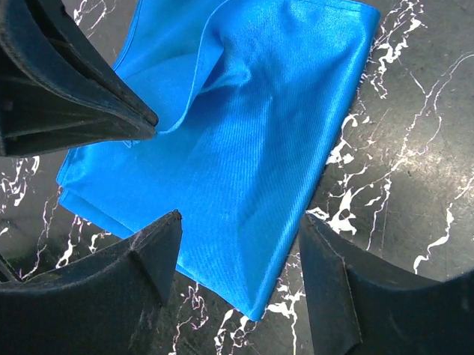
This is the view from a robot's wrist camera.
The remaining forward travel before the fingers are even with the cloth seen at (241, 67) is 16 cm.
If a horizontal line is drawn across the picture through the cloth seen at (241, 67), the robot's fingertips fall below it.
